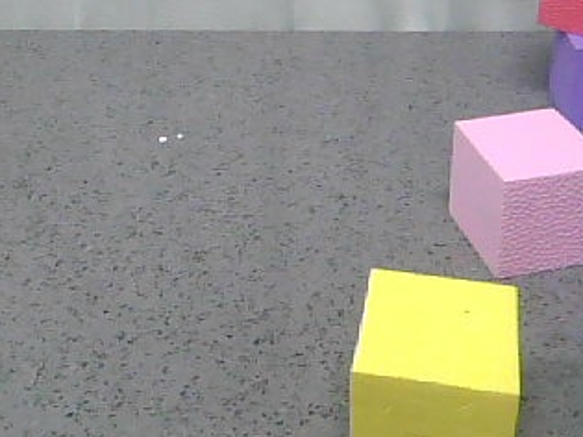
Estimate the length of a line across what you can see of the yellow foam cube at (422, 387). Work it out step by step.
Real size ≈ 5.8 cm
Opposite edges: (352, 379), (519, 400)
Size in pixels = √((519 - 352)² + (400 - 379)²) = 168 px
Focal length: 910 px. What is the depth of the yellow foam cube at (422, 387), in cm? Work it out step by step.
Distance = focal length × real size / size in pixels = 910 × 5.8 / 168 = 31.4 cm
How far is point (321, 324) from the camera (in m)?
0.438
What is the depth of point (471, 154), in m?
0.471
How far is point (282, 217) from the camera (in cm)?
51.7
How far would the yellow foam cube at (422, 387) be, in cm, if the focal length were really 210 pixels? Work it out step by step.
Distance = focal length × real size / size in pixels = 210 × 5.8 / 168 = 7.2 cm
